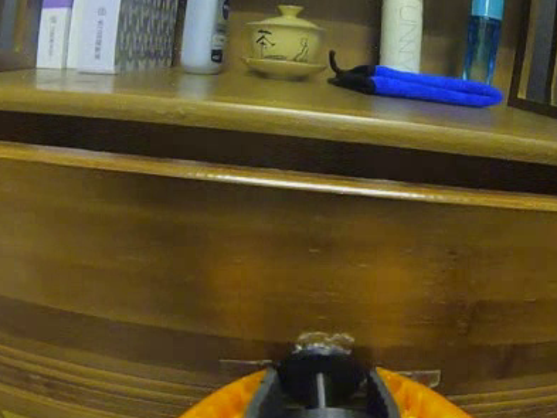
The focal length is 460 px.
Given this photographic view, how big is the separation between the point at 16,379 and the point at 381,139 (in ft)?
0.69

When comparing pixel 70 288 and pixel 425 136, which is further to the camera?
pixel 425 136

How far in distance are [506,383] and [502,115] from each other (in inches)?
11.05

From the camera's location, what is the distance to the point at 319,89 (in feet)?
1.16

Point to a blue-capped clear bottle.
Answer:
(482,34)

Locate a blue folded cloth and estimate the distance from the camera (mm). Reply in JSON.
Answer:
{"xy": [430, 85], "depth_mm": 378}

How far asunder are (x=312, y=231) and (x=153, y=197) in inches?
1.90

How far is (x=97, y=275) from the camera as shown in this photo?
0.472ft

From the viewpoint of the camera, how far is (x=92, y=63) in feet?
1.11

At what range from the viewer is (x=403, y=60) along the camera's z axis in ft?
1.44

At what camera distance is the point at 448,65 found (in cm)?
52.0

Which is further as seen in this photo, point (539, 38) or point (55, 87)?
point (539, 38)

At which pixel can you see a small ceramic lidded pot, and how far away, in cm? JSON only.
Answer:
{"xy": [285, 41], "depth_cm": 40.5}

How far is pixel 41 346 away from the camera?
0.15m

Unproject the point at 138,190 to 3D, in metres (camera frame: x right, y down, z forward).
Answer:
(-0.042, -0.006, 0.134)

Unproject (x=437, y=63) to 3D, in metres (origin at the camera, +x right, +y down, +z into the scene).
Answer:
(0.192, -0.205, 0.519)

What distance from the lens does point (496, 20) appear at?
40.6 cm

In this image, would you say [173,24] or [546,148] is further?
[173,24]

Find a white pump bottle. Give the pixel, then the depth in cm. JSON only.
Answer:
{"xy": [401, 12], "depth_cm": 42.3}

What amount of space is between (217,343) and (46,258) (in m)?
0.07

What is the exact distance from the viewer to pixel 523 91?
49.9cm
